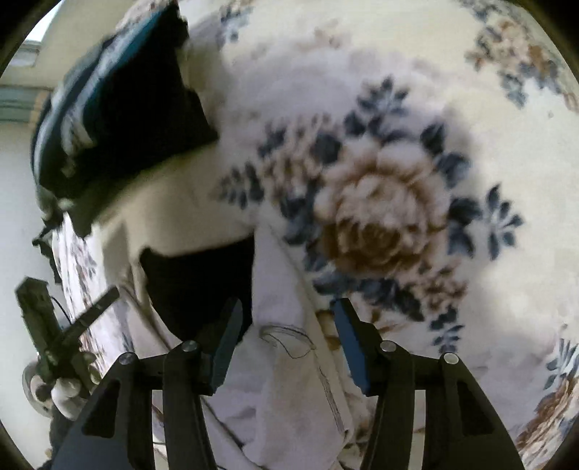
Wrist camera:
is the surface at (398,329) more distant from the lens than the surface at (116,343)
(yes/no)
no
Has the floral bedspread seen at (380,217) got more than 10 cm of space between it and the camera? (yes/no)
yes
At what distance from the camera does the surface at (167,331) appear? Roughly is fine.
~22 cm
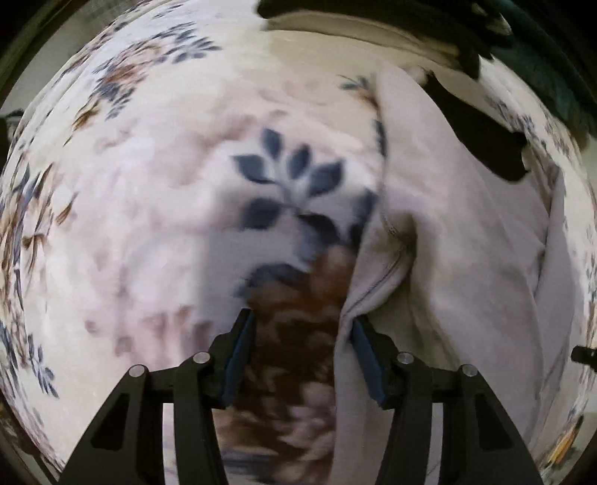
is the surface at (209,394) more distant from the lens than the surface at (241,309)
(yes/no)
no
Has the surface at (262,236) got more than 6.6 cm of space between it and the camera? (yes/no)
yes
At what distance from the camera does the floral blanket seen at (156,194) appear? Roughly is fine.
~12 cm
